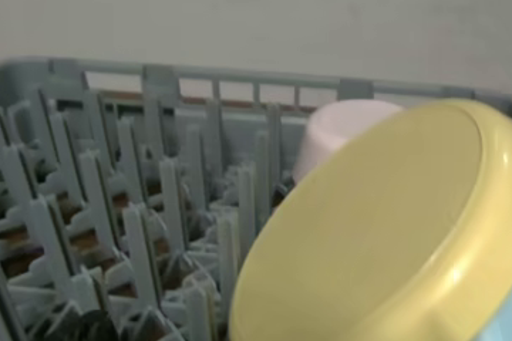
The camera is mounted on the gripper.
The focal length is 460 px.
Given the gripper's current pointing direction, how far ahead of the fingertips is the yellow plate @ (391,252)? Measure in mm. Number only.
80

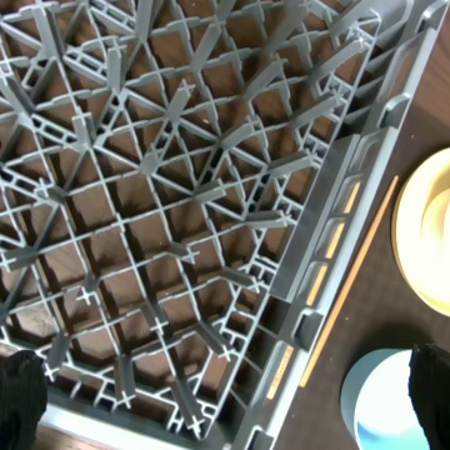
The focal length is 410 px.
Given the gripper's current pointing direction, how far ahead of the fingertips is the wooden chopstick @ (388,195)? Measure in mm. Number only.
332

